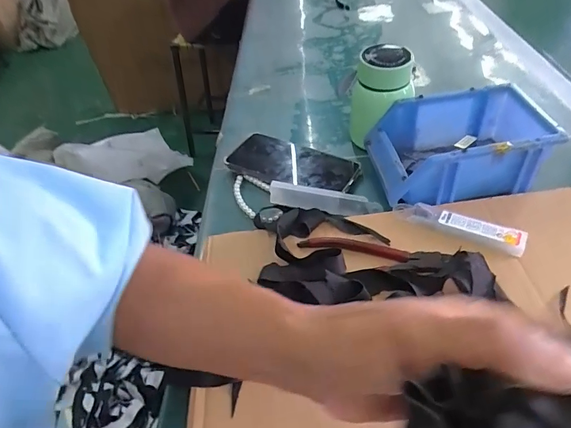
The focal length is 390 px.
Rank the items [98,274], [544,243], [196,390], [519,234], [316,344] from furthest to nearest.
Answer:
[544,243], [519,234], [196,390], [98,274], [316,344]

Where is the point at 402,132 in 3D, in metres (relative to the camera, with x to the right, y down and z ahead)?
(0.147, -0.103, 0.488)

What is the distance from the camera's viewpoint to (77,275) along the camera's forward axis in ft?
0.731

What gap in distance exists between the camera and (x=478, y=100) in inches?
18.51

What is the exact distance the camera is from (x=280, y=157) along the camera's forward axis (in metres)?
0.515

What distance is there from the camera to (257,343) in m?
0.199

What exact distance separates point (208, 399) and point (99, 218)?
6.34 inches

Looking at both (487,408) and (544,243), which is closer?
(487,408)

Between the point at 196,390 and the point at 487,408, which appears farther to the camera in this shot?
the point at 196,390

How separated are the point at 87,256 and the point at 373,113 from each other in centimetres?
38.4

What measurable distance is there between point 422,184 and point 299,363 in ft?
0.911

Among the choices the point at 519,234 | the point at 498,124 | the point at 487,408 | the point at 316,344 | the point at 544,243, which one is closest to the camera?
the point at 487,408

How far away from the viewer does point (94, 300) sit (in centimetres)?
22.5

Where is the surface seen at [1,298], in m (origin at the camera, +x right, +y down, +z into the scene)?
(-0.136, 0.041, 0.195)

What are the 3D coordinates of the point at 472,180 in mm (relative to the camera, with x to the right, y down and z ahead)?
(197, -36, 405)

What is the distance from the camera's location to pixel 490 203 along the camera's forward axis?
41.9 centimetres

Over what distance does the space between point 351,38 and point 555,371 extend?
87.3 centimetres

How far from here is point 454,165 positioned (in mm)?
386

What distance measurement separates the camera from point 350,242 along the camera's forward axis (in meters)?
0.384

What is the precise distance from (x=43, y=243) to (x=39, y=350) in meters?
0.056

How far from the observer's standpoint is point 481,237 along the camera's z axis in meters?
0.370

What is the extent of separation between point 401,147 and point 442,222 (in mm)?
149

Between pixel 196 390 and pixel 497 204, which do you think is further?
pixel 497 204
